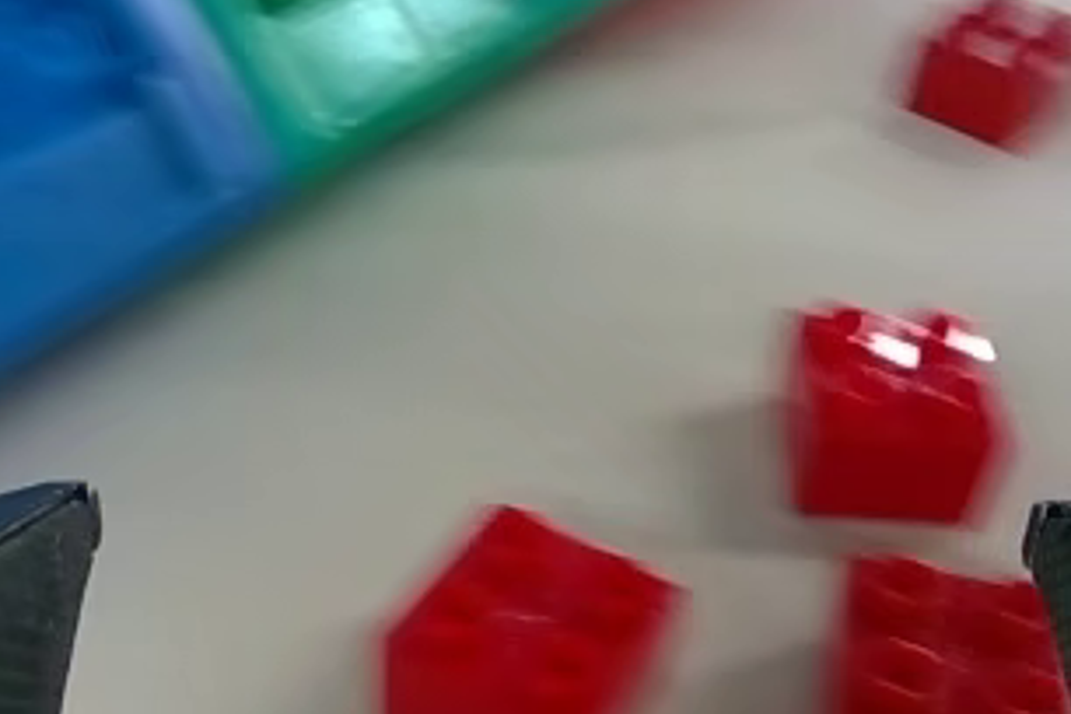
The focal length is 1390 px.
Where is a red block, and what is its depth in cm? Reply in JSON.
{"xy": [519, 659], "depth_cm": 17.9}
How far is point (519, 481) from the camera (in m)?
0.227
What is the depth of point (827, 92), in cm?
32.9
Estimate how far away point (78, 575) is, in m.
0.099
